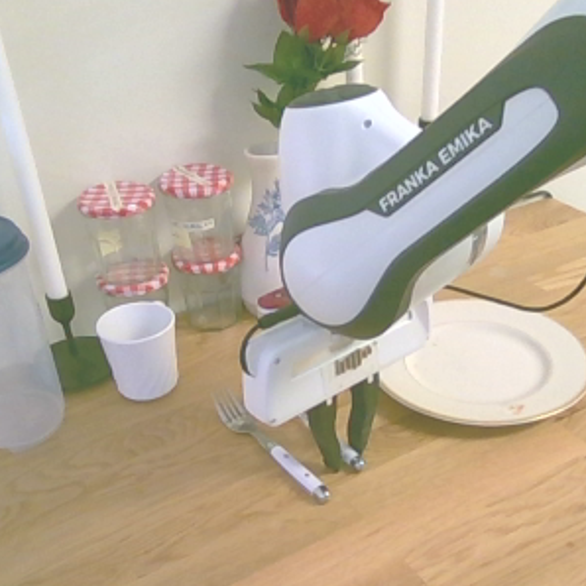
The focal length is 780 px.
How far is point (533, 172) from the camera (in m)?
0.39
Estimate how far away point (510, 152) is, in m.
0.39
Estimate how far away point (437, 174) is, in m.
0.41
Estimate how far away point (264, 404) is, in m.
0.64
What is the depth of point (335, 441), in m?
0.73
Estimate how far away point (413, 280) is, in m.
0.47
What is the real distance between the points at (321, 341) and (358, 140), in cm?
17.0
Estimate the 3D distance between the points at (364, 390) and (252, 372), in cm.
13.4
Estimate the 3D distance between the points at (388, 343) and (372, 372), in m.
0.03
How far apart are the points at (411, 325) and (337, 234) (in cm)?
26.5
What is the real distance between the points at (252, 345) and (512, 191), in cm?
27.6
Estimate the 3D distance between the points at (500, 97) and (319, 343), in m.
0.30
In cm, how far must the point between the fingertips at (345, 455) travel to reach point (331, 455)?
3.6
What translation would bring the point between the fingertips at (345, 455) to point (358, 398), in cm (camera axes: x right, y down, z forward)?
1.3, -5.6, -2.7
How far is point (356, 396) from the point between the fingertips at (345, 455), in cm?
6.5
